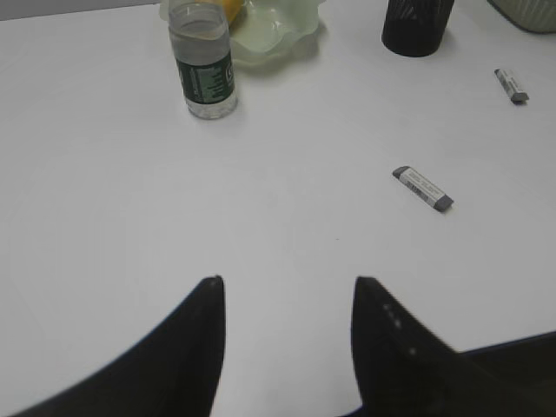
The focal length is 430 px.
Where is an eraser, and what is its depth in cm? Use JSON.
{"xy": [431, 195], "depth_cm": 41.7}
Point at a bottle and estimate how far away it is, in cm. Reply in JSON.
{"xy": [197, 23], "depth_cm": 41.1}
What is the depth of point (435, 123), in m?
0.487
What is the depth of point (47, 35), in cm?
59.5
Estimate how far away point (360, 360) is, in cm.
10.9
